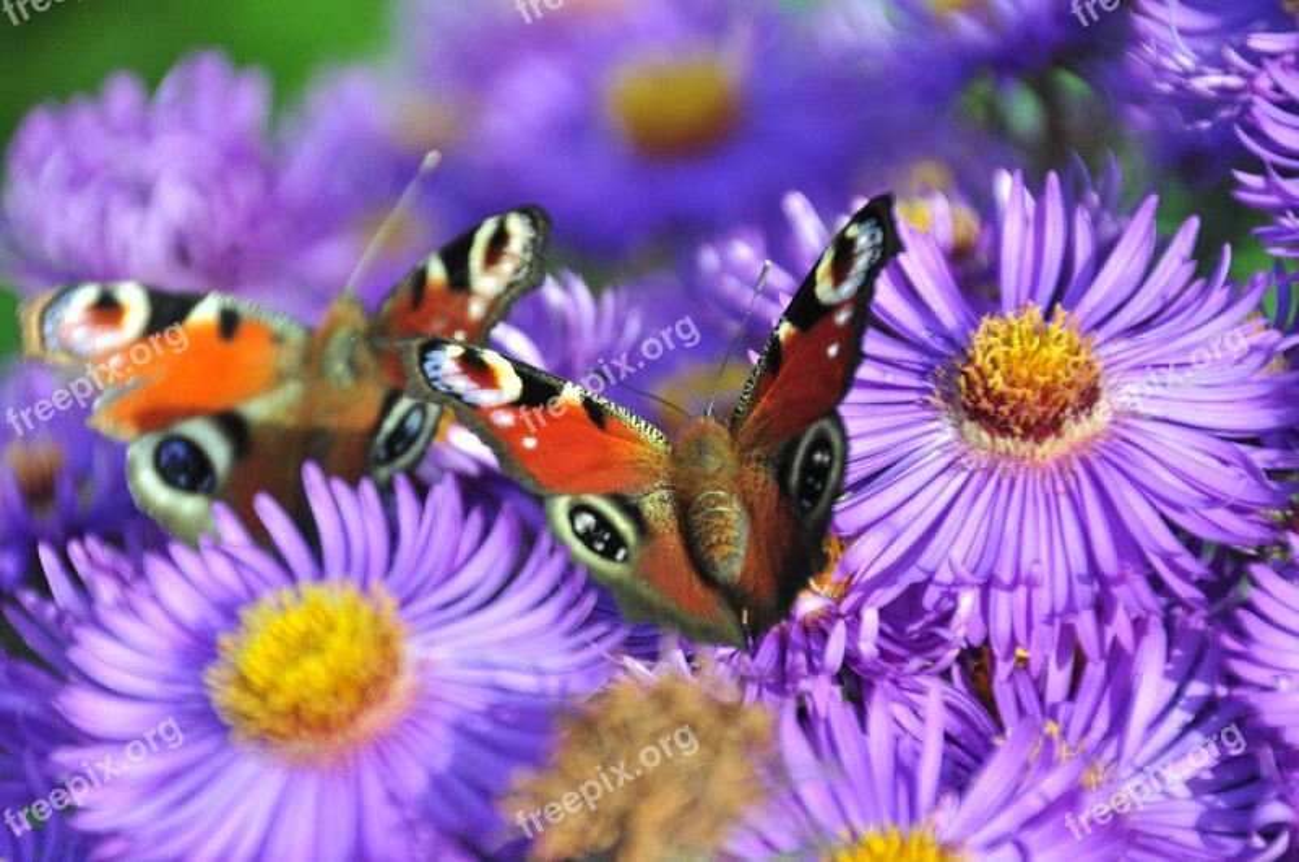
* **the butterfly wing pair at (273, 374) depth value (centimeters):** 23
